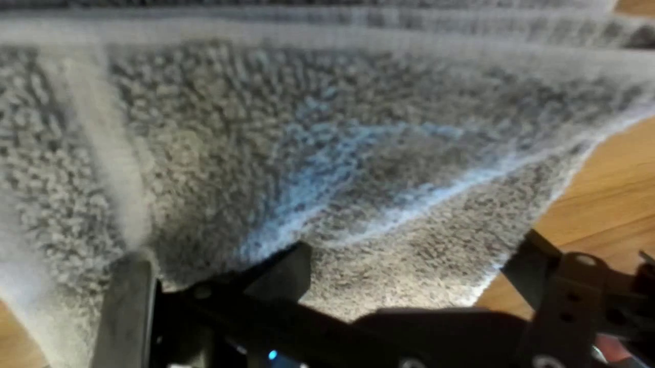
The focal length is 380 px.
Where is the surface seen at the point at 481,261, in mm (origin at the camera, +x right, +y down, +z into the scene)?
(59, 30, 144)

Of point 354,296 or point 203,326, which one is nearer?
point 203,326

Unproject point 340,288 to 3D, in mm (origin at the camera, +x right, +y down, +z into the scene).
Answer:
(5, 41, 147)

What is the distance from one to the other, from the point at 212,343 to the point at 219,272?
0.022 m

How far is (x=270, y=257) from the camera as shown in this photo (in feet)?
0.409

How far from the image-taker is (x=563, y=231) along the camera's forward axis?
193 mm

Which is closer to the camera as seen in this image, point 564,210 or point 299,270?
point 299,270

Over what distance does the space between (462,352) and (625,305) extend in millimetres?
67

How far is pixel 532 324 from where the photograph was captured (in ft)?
0.261

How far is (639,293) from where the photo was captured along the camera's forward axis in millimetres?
109

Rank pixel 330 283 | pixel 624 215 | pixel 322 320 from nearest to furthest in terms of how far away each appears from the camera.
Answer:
pixel 322 320 → pixel 330 283 → pixel 624 215

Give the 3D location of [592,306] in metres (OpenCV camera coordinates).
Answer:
(0.062, 0.029, 0.088)

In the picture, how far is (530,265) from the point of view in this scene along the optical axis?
13.2 centimetres

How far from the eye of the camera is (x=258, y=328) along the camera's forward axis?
100 millimetres

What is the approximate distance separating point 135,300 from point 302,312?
4.4 cm

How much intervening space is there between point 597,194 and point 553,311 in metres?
0.116

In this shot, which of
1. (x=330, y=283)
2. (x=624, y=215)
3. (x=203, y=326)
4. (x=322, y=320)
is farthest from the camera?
(x=624, y=215)

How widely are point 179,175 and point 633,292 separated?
0.444ft

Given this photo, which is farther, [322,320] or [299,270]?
[299,270]

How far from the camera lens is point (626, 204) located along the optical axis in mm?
187

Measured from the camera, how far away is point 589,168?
0.159 metres

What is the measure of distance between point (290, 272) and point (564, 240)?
0.523ft

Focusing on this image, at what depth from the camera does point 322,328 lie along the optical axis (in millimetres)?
81
